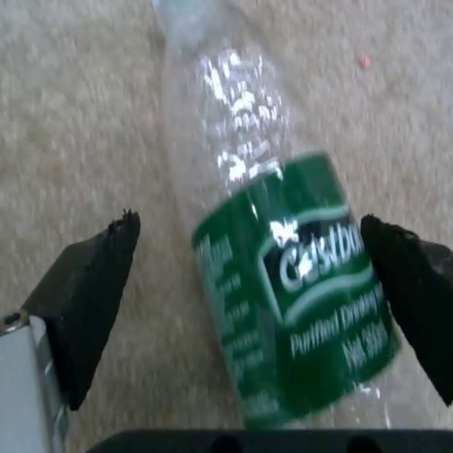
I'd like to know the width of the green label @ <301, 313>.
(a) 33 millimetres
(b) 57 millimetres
b
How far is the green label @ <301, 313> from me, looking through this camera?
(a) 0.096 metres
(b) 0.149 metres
a
